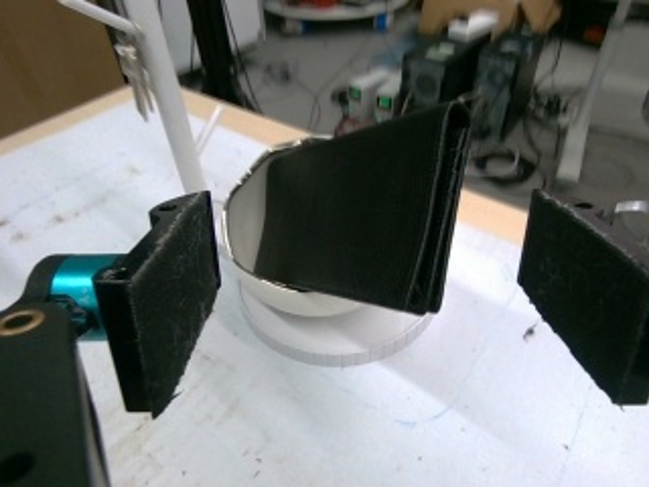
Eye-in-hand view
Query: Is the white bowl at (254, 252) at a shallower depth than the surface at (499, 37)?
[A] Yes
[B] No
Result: [A] Yes
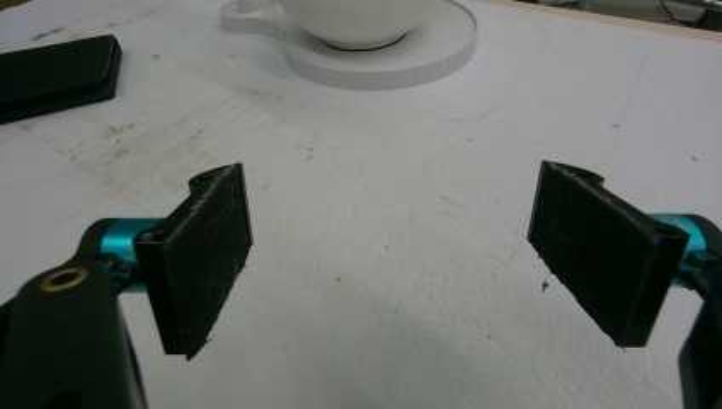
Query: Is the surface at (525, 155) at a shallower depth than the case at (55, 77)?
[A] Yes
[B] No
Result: [A] Yes
